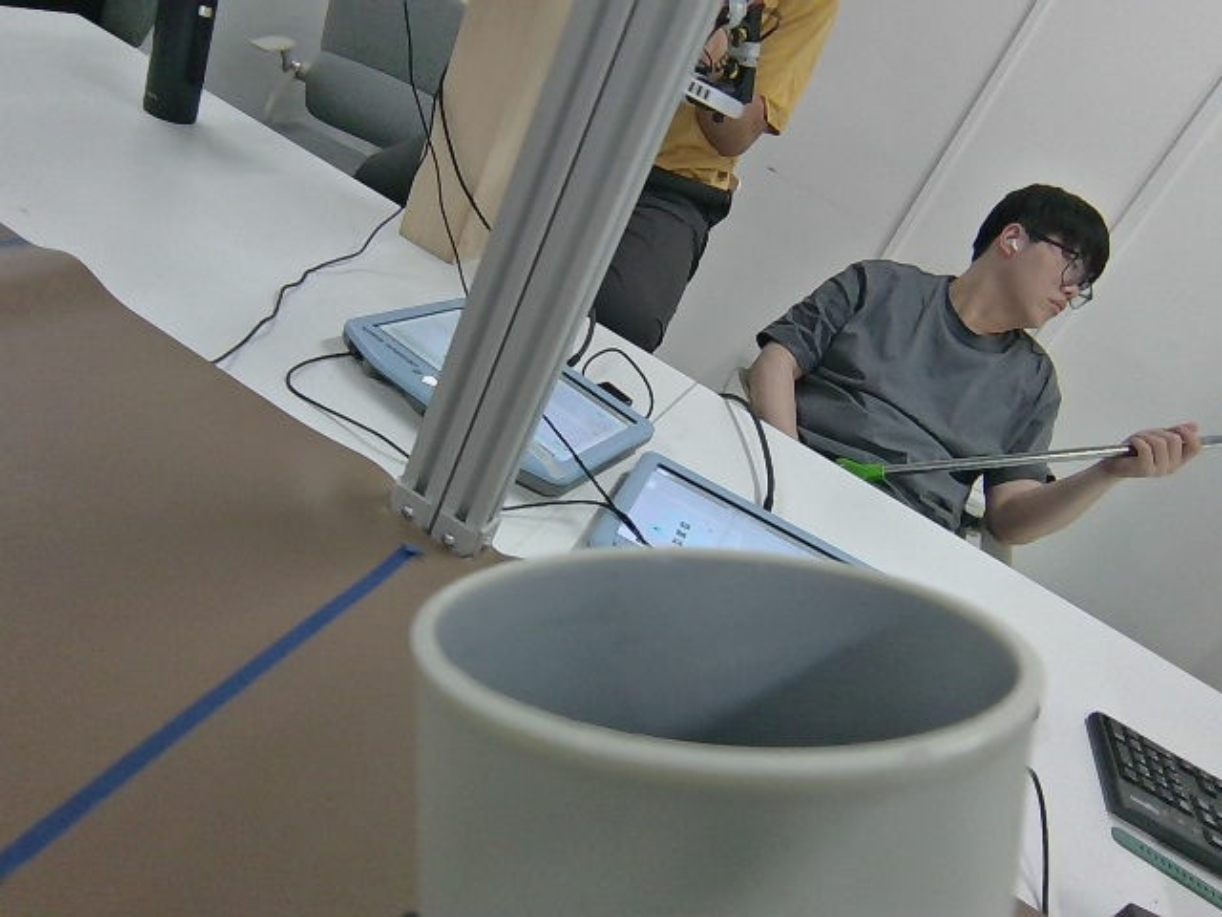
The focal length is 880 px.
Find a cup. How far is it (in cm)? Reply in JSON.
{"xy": [736, 736], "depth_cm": 15.9}
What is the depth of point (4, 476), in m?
0.478
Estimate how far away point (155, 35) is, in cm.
117.8
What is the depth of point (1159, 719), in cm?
99.9
